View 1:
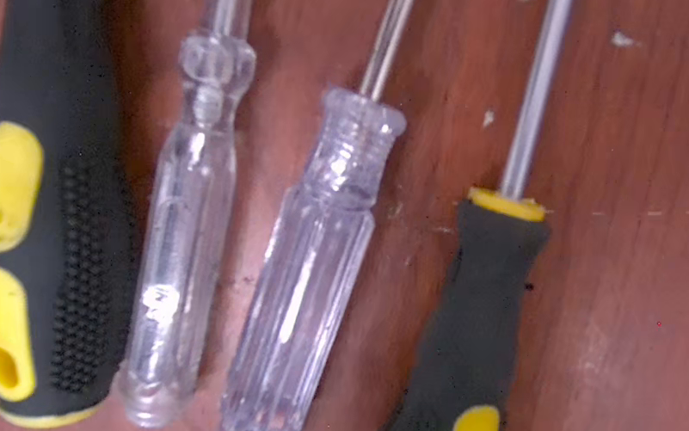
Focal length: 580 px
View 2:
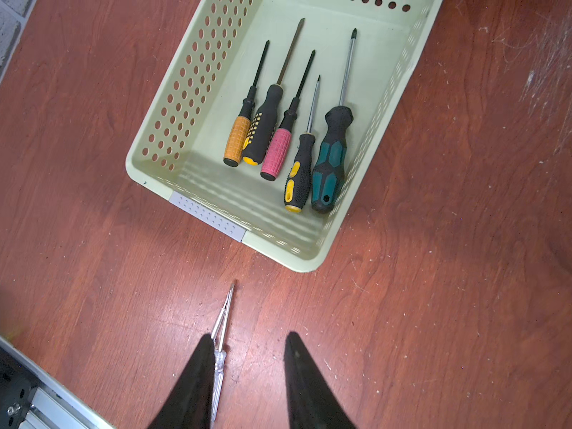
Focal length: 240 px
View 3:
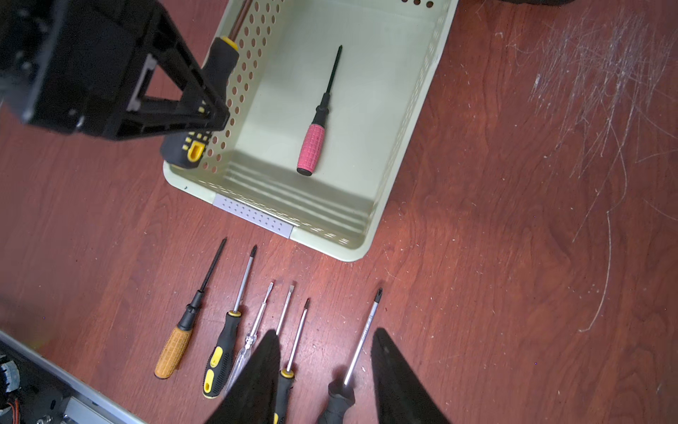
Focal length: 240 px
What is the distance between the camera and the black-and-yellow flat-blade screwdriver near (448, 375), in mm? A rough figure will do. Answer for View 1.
Depth: 102 millimeters.

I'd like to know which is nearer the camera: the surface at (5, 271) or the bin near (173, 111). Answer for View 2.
The bin near (173, 111) is closer to the camera.

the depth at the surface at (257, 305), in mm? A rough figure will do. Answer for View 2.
Somewhere near 271 millimeters.

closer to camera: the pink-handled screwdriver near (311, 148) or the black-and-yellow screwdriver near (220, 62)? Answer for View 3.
The black-and-yellow screwdriver, by the look of it.

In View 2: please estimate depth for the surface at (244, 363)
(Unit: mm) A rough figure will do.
It's roughly 265 millimeters from the lens.

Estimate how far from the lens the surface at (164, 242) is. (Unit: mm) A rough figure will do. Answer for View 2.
It's roughly 291 millimeters from the lens.

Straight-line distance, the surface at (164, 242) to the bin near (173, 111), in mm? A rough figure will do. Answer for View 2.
Looks like 150 millimeters.

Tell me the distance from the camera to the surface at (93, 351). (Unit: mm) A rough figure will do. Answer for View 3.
It's roughly 309 millimeters from the lens.

